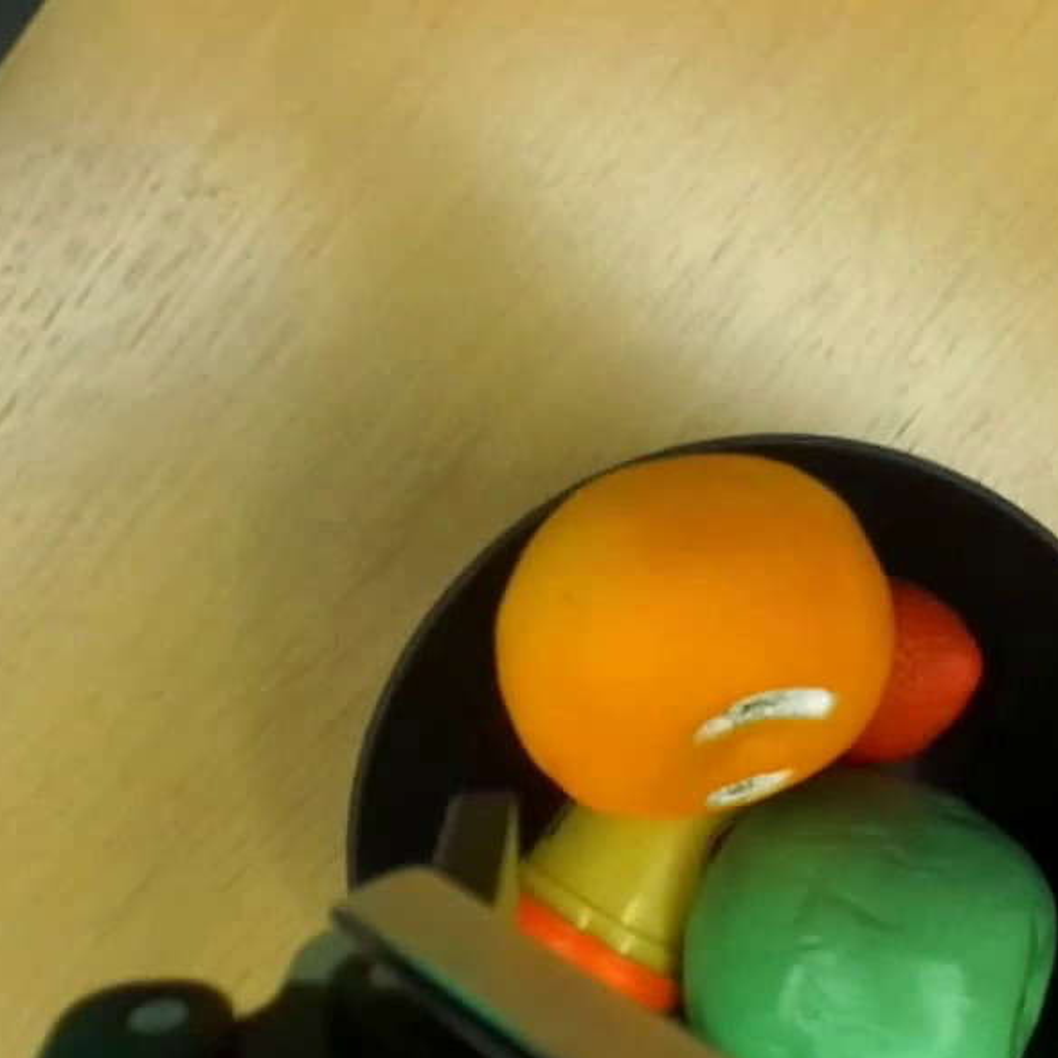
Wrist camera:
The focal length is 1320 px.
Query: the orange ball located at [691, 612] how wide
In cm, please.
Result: That'd be about 7 centimetres.
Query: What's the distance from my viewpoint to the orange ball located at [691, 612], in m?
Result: Roughly 0.22 metres from the viewpoint.
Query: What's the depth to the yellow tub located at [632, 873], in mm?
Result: It's about 289 millimetres away.
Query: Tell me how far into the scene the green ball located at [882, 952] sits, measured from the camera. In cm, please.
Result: Its depth is about 26 centimetres.
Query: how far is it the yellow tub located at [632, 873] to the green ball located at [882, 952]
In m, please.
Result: Around 0.06 metres, point to point.
